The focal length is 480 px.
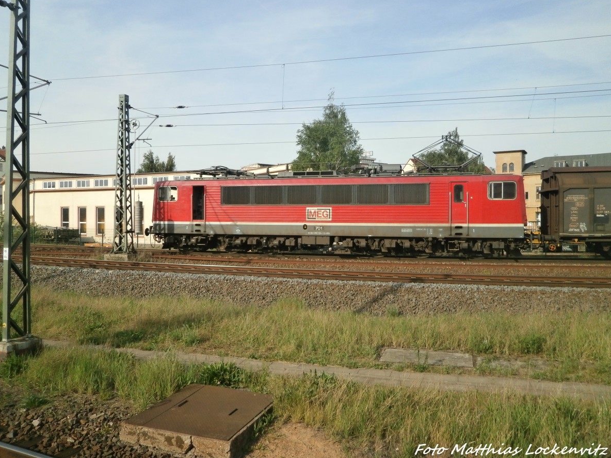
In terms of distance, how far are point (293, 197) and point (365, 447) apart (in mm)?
16159

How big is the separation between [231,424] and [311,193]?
1569 centimetres

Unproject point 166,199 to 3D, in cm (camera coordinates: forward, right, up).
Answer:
(2227, -644, 138)

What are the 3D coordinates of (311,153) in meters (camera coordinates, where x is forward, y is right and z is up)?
(53.86, 0.66, 8.44)

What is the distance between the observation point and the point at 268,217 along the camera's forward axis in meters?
20.6

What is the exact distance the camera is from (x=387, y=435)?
4.73m

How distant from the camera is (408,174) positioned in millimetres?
19703

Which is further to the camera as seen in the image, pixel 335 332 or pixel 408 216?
pixel 408 216

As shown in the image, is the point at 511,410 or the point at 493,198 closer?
the point at 511,410

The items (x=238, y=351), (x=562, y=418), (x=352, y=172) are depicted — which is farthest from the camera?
(x=352, y=172)

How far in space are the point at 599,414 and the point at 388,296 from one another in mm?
7048

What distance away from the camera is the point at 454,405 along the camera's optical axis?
5111mm

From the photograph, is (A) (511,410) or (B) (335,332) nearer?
(A) (511,410)

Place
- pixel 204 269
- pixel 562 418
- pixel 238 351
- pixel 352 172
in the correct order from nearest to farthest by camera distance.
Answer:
pixel 562 418, pixel 238 351, pixel 204 269, pixel 352 172

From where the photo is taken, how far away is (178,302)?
37.8 ft

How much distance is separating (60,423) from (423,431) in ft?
12.7

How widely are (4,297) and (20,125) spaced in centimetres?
264

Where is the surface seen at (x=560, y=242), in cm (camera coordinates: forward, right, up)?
(1956, 1040, -56)

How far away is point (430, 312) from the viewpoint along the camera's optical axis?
10.7 m

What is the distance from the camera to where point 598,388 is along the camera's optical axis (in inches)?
235

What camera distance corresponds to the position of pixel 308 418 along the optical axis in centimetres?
506

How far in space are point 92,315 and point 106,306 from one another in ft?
3.41

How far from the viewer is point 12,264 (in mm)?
7453
